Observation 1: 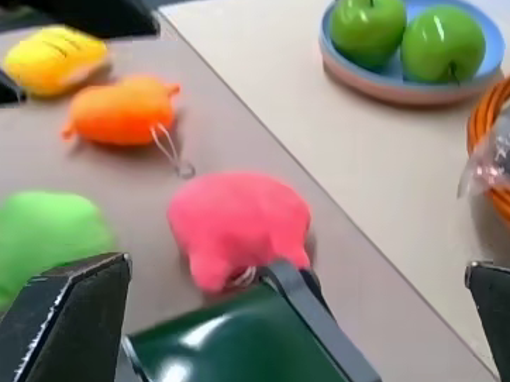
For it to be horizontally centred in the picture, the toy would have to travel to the right.
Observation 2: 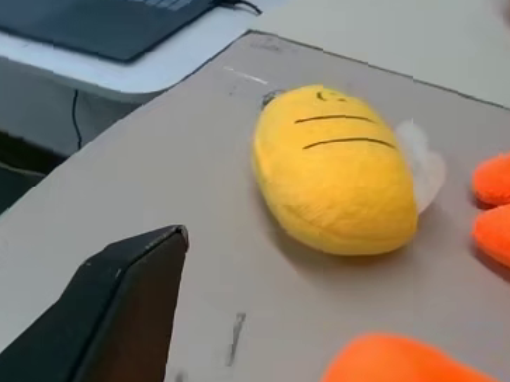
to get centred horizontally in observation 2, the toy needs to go left.
